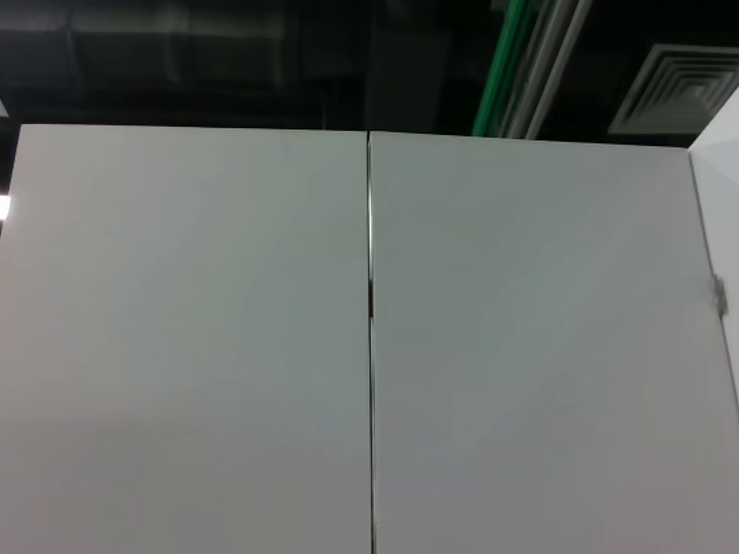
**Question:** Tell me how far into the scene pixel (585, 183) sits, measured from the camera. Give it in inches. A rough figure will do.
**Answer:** 40 inches

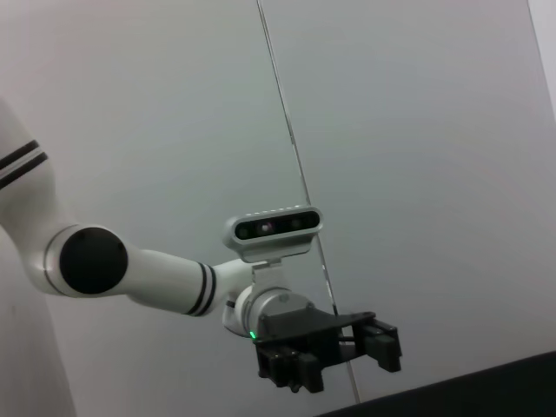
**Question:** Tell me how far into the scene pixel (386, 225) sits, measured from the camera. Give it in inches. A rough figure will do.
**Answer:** 31 inches

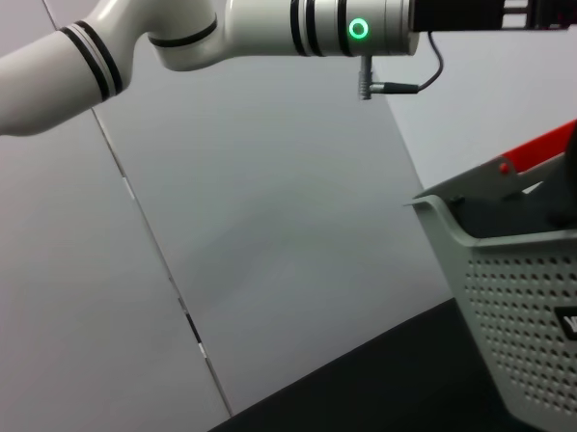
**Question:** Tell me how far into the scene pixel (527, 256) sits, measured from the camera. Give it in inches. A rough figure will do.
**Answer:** 14 inches

